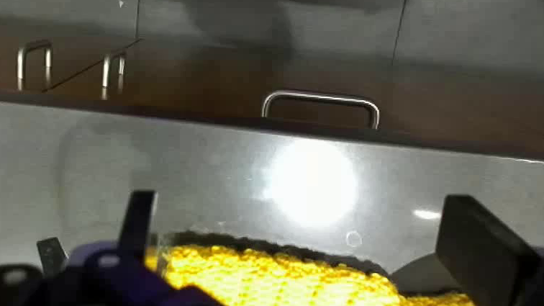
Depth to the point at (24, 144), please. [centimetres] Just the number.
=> 34.6
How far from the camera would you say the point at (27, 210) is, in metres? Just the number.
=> 0.360
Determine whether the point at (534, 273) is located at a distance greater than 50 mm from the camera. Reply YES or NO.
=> YES.
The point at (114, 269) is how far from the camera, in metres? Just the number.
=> 0.108
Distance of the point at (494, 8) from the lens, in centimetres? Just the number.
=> 129.4
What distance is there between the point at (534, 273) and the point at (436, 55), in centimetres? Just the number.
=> 126.5
